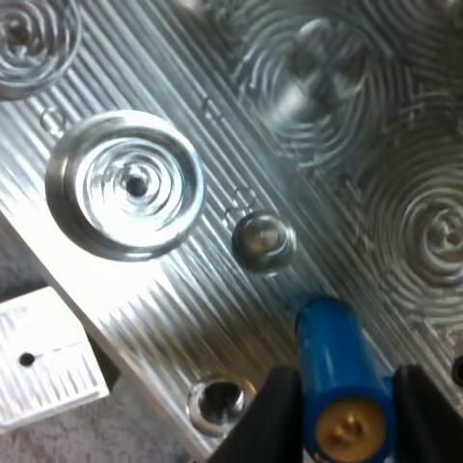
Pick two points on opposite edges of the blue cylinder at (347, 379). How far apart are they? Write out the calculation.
Actual size ≈ 1.4 cm
Endpoints: (303, 382), (382, 378)
Size in the image = sqrt((382 - 303)^2 + (382 - 378)^2) = 79 px
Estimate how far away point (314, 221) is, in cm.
16.6
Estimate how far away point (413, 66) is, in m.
0.166
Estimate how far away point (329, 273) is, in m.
0.168
